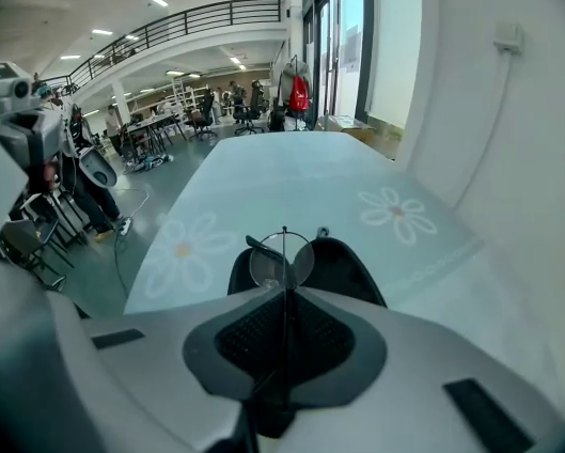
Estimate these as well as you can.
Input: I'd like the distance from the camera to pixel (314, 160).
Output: The camera is 42.5 centimetres from pixel (314, 160).
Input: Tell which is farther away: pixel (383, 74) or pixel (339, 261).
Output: It would be pixel (383, 74).
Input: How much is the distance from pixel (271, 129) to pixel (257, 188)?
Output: That's roughly 365.5 centimetres.
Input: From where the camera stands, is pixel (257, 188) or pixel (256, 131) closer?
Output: Pixel (257, 188) is closest.
